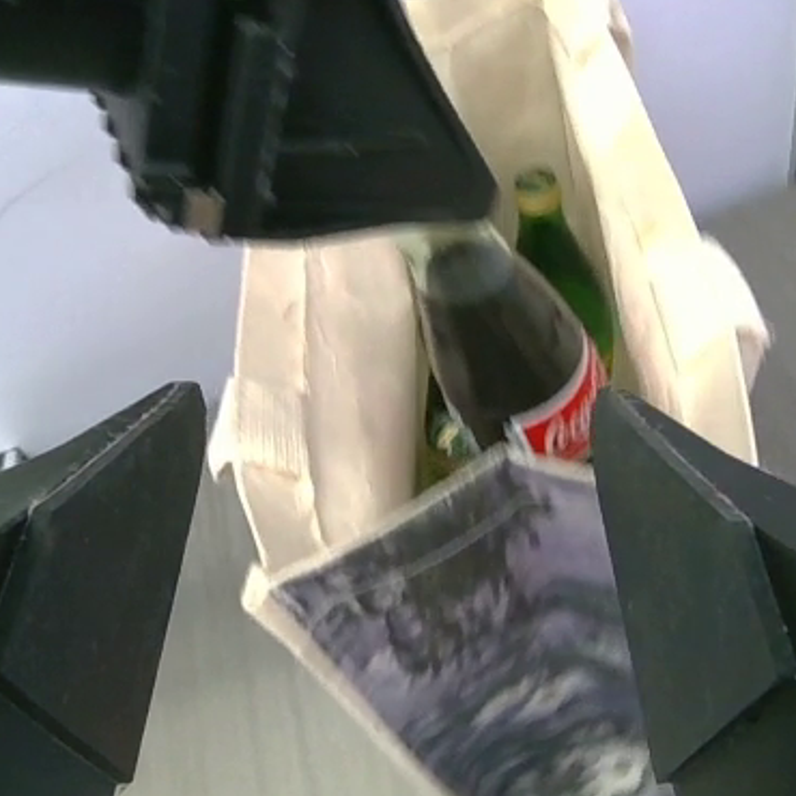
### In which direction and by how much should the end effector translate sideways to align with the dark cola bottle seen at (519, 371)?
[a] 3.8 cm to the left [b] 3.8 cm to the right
[b]

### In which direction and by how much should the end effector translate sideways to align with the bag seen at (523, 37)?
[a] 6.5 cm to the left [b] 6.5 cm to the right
[b]

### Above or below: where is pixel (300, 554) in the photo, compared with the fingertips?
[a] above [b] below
[b]

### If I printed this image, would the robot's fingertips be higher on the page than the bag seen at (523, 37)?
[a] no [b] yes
[a]

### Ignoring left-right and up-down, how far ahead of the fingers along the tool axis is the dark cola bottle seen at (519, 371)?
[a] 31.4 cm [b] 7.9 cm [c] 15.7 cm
[b]

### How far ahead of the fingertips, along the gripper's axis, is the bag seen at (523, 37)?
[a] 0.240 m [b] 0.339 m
[b]

